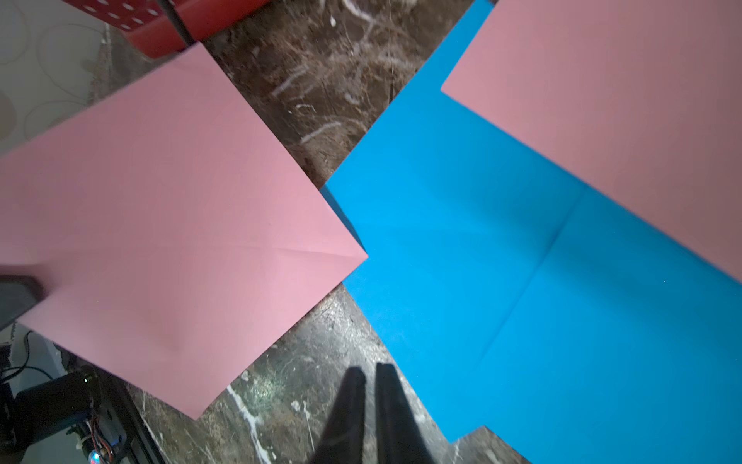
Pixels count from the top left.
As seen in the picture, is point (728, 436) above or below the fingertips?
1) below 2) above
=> 1) below
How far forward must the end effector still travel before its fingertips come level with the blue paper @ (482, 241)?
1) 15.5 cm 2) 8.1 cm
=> 2) 8.1 cm
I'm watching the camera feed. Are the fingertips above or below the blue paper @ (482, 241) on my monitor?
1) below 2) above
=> 1) below
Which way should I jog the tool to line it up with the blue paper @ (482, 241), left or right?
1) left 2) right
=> 2) right
